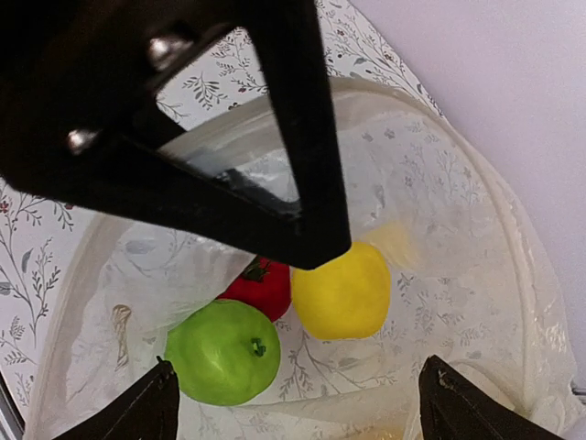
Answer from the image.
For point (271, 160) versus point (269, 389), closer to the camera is point (271, 160).
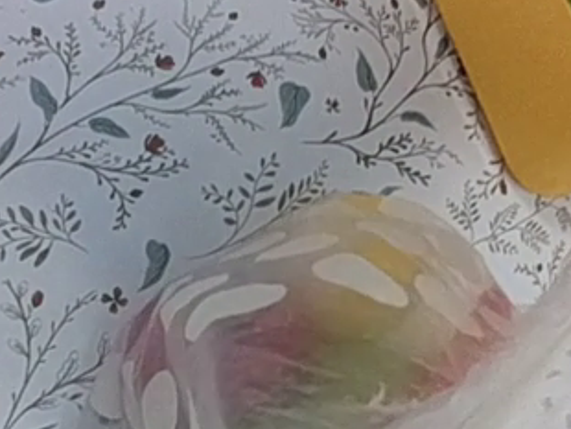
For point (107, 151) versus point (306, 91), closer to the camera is point (107, 151).
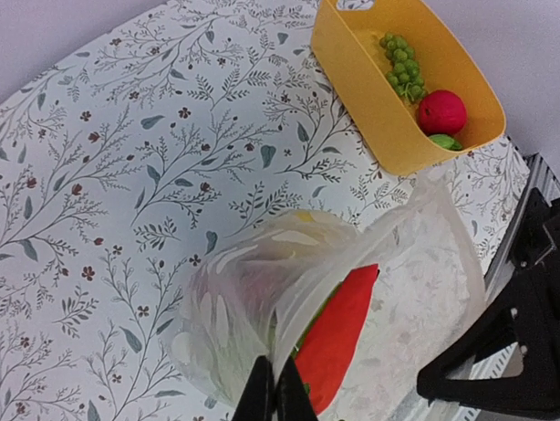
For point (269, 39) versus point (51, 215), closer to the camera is point (51, 215).
